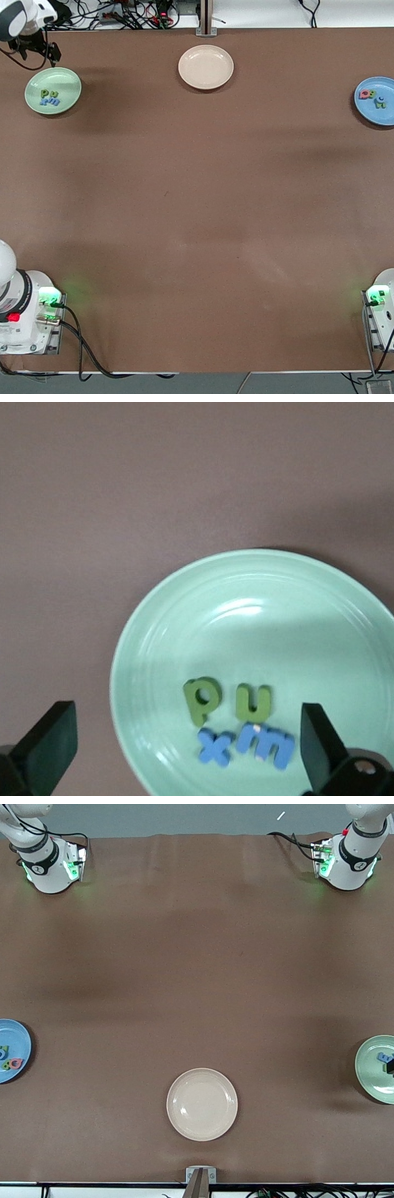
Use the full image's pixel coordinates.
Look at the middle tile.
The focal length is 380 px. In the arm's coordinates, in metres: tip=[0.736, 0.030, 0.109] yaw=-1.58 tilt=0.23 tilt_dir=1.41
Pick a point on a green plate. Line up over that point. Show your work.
Green plate: pixel (326, 625)
Spot straight below the gripper: (231, 662)
Error right in the image ≈ 0.064 m
Error up in the image ≈ 0.028 m
Image right, in the arm's axes = (cos(yaw), sin(yaw)) = (cos(-1.58), sin(-1.58)) = (-0.009, -1.000)
Image up, in the arm's axes = (-sin(yaw), cos(yaw)) = (1.000, -0.009)
Move = error right · image right + error up · image up = 0.064 · (-0.009, -1.000) + 0.028 · (1.000, -0.009) = (0.027, -0.064) m
Goal = tip + move = (0.736, 0.030) + (0.027, -0.064) = (0.763, -0.034) m
Distance to move = √(0.027² + (-0.064)²) = 0.069 m
Lined up before moving (within 0.02 m)? 0.069 ≥ 0.02, so no
